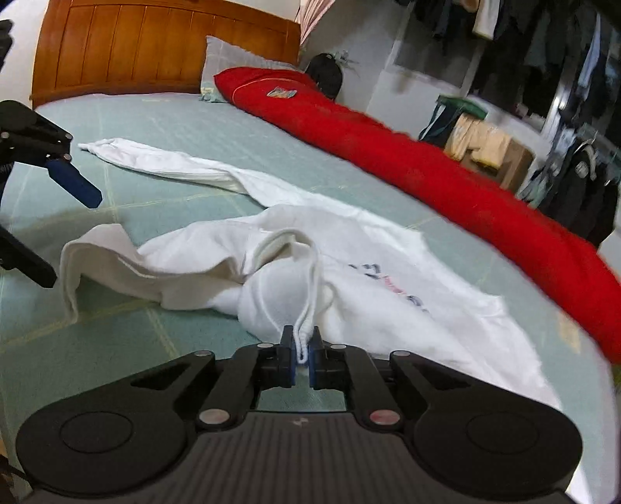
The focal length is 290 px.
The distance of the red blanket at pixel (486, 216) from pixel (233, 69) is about 1.262 m.
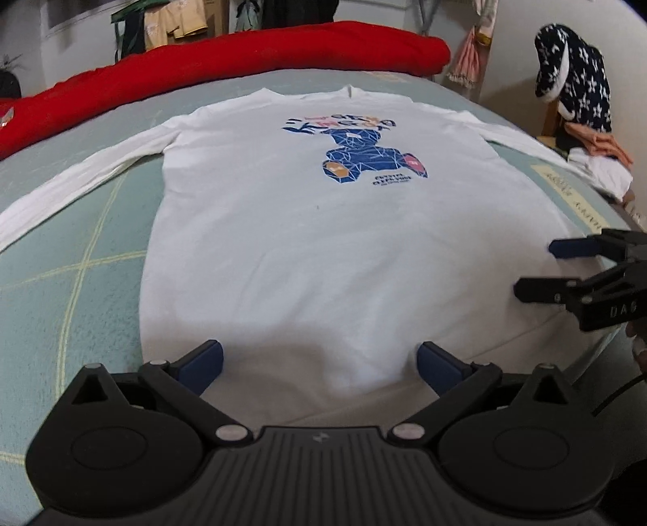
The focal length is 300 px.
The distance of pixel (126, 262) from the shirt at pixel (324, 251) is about 0.141 m.
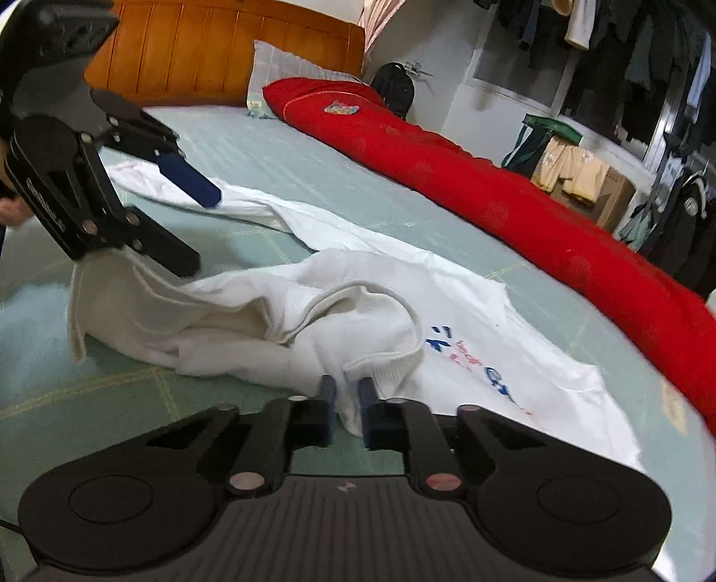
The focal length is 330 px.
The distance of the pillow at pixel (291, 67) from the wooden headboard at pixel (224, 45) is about 0.317 m.
